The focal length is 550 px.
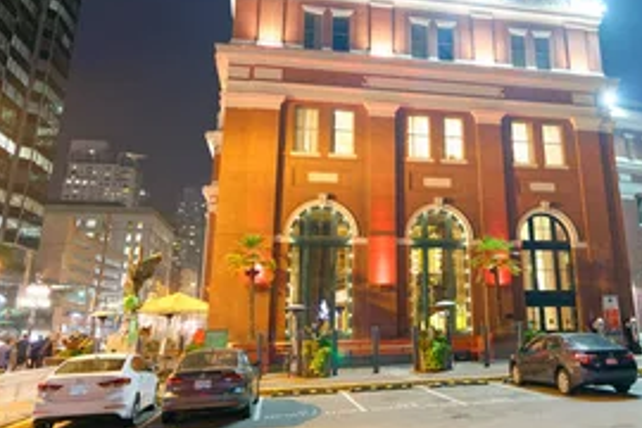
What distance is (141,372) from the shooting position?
46.2ft

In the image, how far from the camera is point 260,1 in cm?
2908

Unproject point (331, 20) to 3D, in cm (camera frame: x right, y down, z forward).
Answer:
(83, -1058, 2956)

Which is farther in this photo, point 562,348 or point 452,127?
point 452,127

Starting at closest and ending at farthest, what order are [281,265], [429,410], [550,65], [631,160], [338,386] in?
1. [429,410]
2. [338,386]
3. [281,265]
4. [550,65]
5. [631,160]

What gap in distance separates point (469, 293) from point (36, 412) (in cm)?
1916

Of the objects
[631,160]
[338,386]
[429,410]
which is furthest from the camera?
[631,160]

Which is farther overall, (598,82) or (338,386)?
(598,82)

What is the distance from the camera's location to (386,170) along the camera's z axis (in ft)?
88.9

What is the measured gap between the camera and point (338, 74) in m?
28.3

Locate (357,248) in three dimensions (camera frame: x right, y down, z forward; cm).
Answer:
(200, 153, 2635)

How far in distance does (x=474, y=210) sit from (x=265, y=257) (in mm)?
10634

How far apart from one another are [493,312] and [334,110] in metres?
12.7

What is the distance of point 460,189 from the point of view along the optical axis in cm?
2761

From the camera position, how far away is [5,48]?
81.4 m

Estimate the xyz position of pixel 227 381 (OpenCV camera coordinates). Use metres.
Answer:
(-1.84, 3.52, 12.59)

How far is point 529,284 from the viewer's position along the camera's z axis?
27.3 meters

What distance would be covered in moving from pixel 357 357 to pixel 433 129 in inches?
477

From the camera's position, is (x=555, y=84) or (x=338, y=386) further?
(x=555, y=84)

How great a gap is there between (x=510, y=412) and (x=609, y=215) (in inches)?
818

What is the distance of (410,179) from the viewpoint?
27.7m

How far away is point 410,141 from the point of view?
2832 cm

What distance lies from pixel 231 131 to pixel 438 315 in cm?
1325
